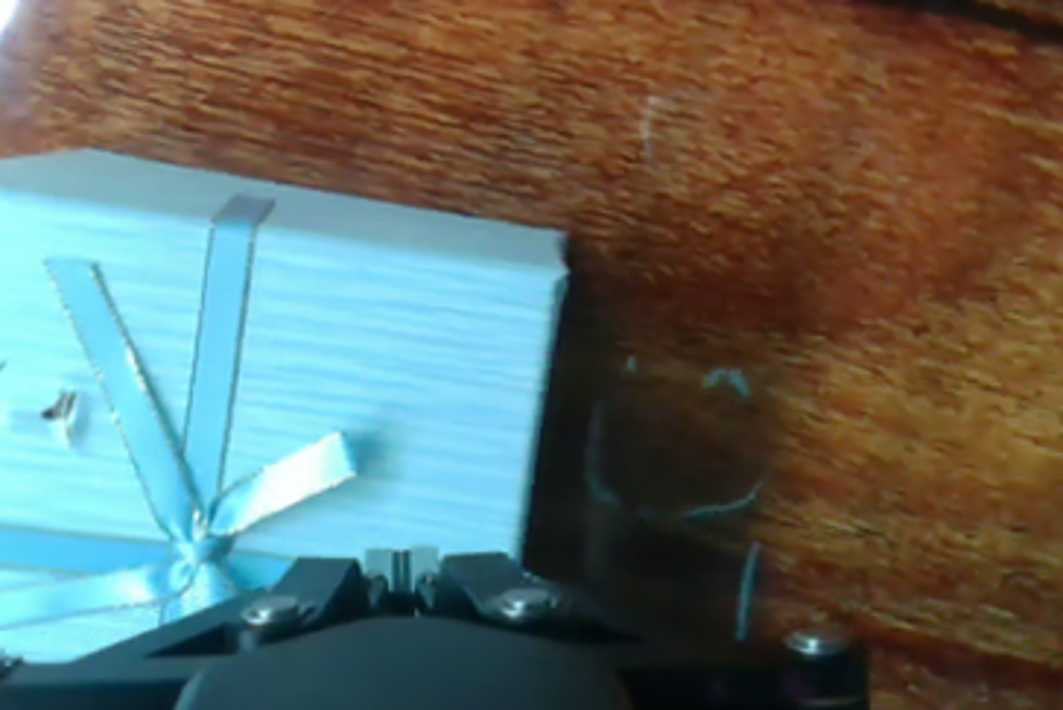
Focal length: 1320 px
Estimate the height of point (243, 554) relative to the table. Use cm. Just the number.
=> 8.7
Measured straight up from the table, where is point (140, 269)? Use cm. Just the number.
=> 9.1
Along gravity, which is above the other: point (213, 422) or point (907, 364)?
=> point (213, 422)
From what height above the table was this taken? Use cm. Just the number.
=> 35.3
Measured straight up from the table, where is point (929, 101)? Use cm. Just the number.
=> 0.0
